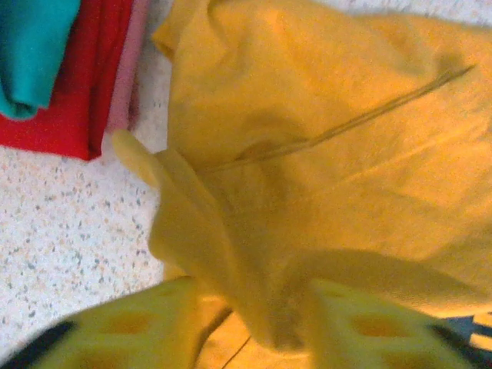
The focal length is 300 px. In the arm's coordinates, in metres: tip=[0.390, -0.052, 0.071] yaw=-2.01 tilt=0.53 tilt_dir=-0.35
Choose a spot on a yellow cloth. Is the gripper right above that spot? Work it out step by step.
Yellow cloth: at (328, 154)
Going straight down, the gripper lands at: (254, 270)
Offset right in the image ~ 0.033 m
Offset up in the image ~ 0.050 m
Image right, in the arm's axes = (cos(yaw), sin(yaw)) = (cos(-2.01), sin(-2.01)) = (-0.425, -0.905)
Image up, in the arm's axes = (-sin(yaw), cos(yaw)) = (0.905, -0.425)
Move = offset right * image right + offset up * image up = 0.033 * (-0.425, -0.905) + 0.050 * (0.905, -0.425) = (0.031, -0.051) m
Target = tip + move = (0.390, -0.052) + (0.031, -0.051) = (0.421, -0.103) m
Distance to move = sqrt(0.031**2 + (-0.051)**2) = 0.060 m
Lined up (within 0.02 m)? 0.060 >= 0.02, so no
